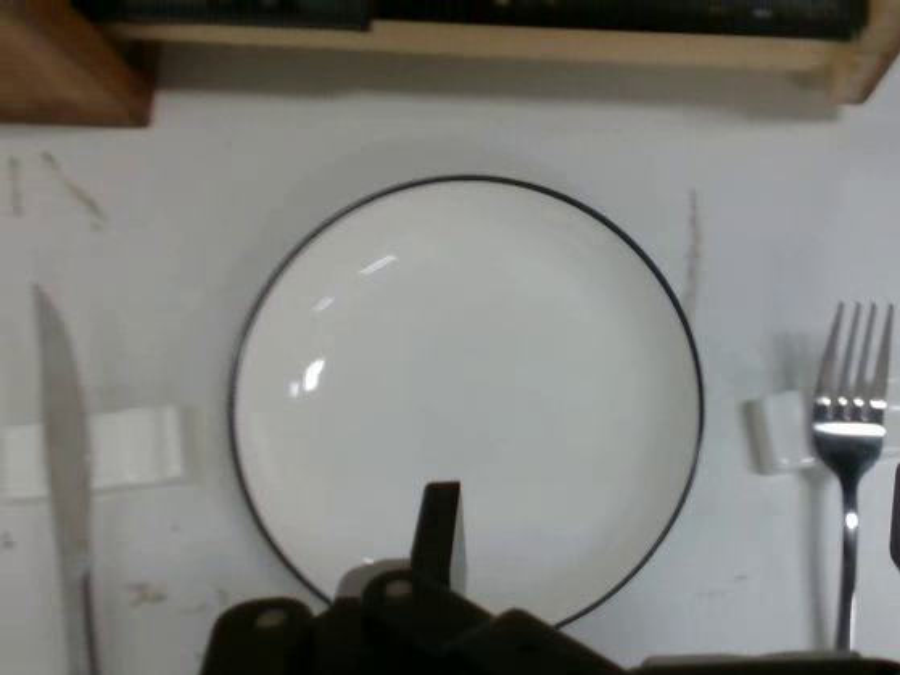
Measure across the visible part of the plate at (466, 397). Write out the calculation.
Physical size: about 18.2 cm
Edges: (236, 365), (702, 423)
Size in pixels = sqrt((702 - 236)^2 + (423 - 365)^2) = 470 px
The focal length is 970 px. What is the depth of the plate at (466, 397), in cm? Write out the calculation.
Depth = focal length * physical size / size in pixels = 970 * 18.2 / 470 = 37.6 cm
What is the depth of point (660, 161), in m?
0.42
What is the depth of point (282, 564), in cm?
39.8
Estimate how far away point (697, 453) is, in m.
0.37
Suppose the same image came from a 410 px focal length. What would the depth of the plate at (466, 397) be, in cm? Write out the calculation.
Depth = focal length * physical size / size in pixels = 410 * 18.2 / 470 = 15.9 cm
